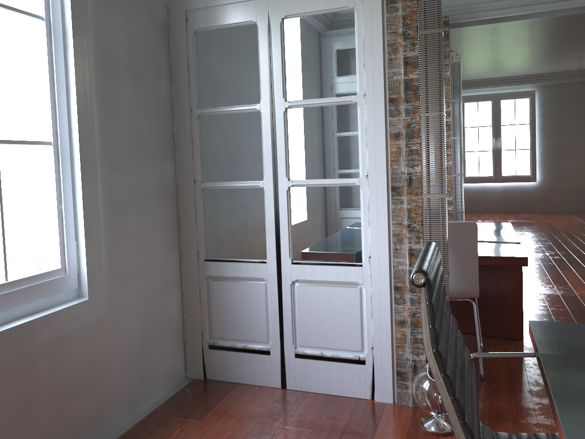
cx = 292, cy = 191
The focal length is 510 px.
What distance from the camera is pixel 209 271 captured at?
2989 millimetres

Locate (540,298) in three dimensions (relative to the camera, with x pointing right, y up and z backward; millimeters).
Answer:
(2193, -951, -4480)

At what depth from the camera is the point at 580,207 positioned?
10.9 metres

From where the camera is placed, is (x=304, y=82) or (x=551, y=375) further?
(x=304, y=82)

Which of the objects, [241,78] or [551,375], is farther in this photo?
[241,78]

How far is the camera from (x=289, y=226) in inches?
110

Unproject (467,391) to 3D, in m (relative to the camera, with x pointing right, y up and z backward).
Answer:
(0.43, -0.49, -1.24)

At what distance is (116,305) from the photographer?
2.51 metres

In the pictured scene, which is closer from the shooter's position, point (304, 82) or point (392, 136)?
point (392, 136)

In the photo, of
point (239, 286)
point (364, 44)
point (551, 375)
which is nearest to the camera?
point (551, 375)

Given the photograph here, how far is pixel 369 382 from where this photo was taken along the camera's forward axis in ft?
8.84

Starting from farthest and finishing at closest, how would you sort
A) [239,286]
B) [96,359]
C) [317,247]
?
[239,286] > [317,247] > [96,359]

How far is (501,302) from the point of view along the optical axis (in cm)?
352

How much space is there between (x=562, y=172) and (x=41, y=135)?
11.1 m

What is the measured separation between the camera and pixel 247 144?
113 inches

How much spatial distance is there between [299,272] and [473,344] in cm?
148

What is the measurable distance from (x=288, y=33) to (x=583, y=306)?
132 inches

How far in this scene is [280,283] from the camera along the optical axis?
284cm

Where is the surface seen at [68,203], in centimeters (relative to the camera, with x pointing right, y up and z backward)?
(-103, -6, -232)

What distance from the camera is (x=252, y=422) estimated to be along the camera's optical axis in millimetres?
2509

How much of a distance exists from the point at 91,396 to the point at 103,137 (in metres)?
1.22

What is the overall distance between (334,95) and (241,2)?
2.47ft

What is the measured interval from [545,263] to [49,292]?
550 cm
